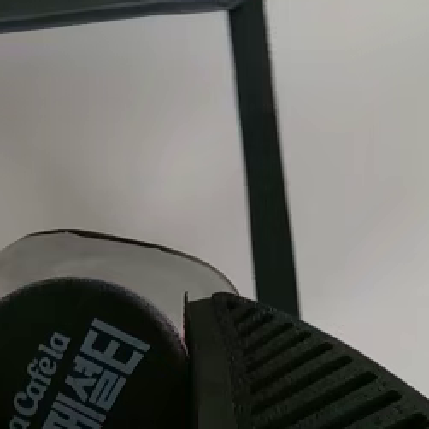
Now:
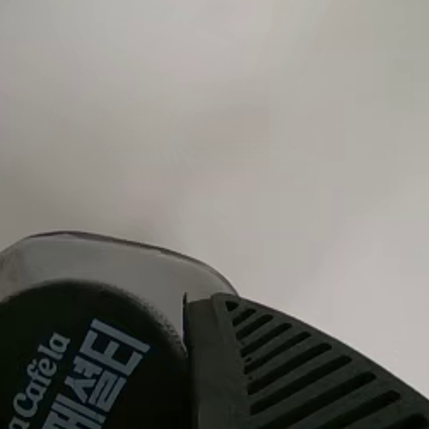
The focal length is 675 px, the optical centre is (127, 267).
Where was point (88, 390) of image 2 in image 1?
moved
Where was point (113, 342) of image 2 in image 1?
moved
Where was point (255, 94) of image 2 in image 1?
out of view
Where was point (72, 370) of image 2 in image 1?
moved
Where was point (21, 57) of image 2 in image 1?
[351, 3]
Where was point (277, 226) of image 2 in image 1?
out of view
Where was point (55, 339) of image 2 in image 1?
moved
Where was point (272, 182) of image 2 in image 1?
out of view
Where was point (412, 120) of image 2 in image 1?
out of view
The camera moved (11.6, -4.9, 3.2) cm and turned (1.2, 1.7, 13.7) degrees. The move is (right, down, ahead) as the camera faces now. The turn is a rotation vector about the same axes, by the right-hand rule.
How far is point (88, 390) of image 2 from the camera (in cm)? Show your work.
Same point in image 1: it moved, so can't triangulate
Depth by eye ≈ 10.1 cm
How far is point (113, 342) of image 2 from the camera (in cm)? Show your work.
Same point in image 1: it moved, so can't triangulate
Depth by eye ≈ 10.1 cm
